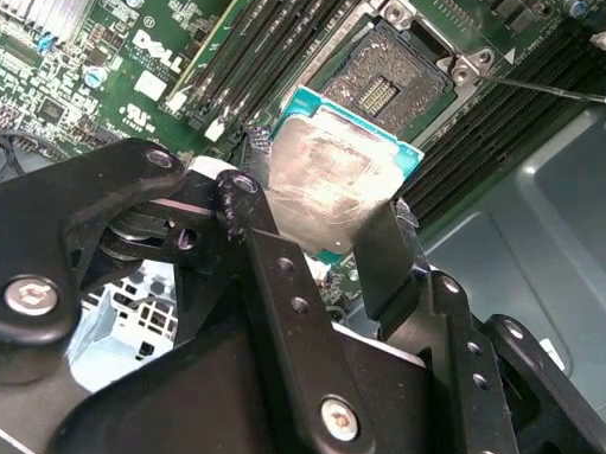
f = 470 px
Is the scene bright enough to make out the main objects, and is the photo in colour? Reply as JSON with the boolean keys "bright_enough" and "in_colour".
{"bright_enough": true, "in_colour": true}

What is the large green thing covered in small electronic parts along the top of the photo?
A computer motherboard

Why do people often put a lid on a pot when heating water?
A lid traps heat, so the water boils sooner.

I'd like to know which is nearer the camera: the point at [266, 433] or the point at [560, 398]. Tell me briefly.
the point at [266, 433]

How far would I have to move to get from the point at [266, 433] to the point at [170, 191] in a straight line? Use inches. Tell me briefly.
About 2.3 inches.

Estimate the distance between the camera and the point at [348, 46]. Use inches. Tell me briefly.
Roughly 8.9 inches from the viewpoint.

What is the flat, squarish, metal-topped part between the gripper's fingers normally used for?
Running a computer's instructions

